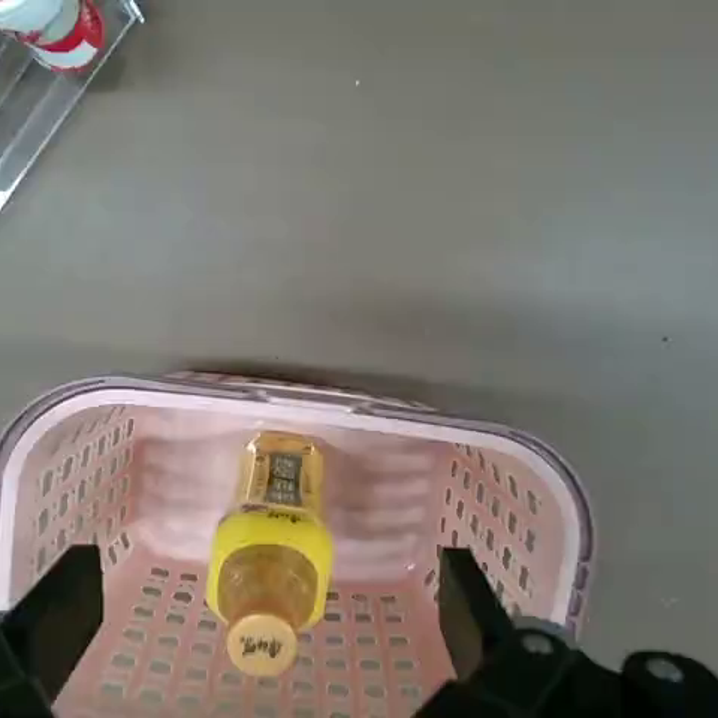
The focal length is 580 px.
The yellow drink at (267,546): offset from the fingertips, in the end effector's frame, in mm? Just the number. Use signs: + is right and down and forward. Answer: (-12, 49, 113)
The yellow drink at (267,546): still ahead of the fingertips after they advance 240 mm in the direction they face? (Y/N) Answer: N
